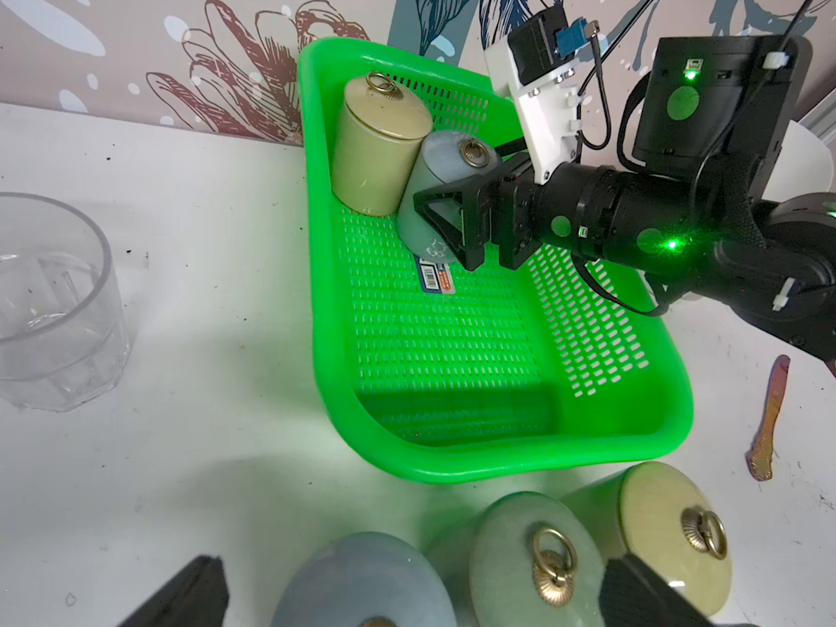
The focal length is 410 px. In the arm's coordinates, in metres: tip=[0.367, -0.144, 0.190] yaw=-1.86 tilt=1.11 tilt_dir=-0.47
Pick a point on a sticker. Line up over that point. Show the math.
Sticker: pixel (433, 273)
Going straight down, the gripper lands at: (344, 600)
Offset right in the image ≈ 0.076 m
Offset up in the image ≈ 0.260 m
Image right, in the arm's axes = (cos(yaw), sin(yaw)) = (cos(-1.86), sin(-1.86)) = (-0.285, -0.958)
Image up, in the arm's axes = (-sin(yaw), cos(yaw)) = (0.958, -0.285)
Move = offset right × image right + offset up × image up = 0.076 × (-0.285, -0.958) + 0.260 × (0.958, -0.285) = (0.227, -0.147) m
New position = tip + move = (0.367, -0.144) + (0.227, -0.147) = (0.594, -0.291) m
Distance to move = √(0.227² + (-0.147)²) = 0.270 m
Lined up already (within 0.02 m)? 0.270 ≥ 0.02, so no
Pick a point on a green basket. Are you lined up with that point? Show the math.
Green basket: pixel (510, 376)
Going straight down, the gripper lands at: (344, 600)
Offset right in the image ≈ 0.149 m
Offset up in the image ≈ 0.169 m
Image right, in the arm's axes = (cos(yaw), sin(yaw)) = (cos(-1.86), sin(-1.86)) = (-0.285, -0.958)
Image up, in the arm's axes = (-sin(yaw), cos(yaw)) = (0.958, -0.285)
Move = offset right × image right + offset up × image up = 0.149 × (-0.285, -0.958) + 0.169 × (0.958, -0.285) = (0.119, -0.191) m
New position = tip + move = (0.367, -0.144) + (0.119, -0.191) = (0.486, -0.335) m
Distance to move = √(0.119² + (-0.191)²) = 0.225 m
Lined up (within 0.02 m)? 0.225 ≥ 0.02, so no
